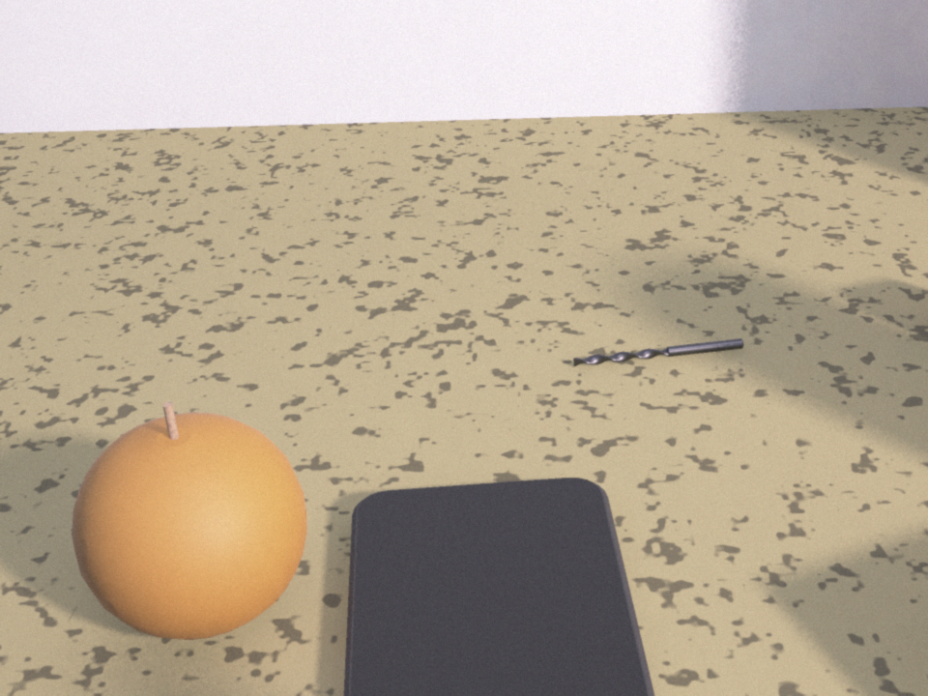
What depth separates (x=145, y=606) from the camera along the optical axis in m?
0.33

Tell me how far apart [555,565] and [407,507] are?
5.2 cm

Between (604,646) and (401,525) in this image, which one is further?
(401,525)

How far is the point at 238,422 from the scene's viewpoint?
0.35 m

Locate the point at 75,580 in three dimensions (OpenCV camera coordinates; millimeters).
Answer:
(-114, 68, 382)

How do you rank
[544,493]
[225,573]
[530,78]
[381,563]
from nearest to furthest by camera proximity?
[225,573] < [381,563] < [544,493] < [530,78]

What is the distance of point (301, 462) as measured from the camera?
1.404 feet

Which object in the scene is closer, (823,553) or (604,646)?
(604,646)

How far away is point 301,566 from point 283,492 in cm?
4.7

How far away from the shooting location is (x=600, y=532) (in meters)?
0.38

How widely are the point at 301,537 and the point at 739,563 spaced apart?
126 mm

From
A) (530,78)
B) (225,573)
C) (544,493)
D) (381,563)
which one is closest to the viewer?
(225,573)

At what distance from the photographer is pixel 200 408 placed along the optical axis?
46.0cm

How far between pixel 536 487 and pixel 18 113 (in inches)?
17.54

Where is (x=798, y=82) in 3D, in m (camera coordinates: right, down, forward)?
(0.174, -0.137, 0.673)

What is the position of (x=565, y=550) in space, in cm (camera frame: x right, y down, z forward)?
(2.9, 5.8, 36.9)

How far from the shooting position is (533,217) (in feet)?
1.91

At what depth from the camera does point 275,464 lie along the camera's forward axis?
13.62 inches

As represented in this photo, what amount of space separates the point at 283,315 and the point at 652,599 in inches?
8.47

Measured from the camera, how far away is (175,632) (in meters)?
0.34

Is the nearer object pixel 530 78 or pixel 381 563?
pixel 381 563

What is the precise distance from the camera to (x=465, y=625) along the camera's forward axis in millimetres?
344

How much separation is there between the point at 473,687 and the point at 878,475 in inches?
6.17
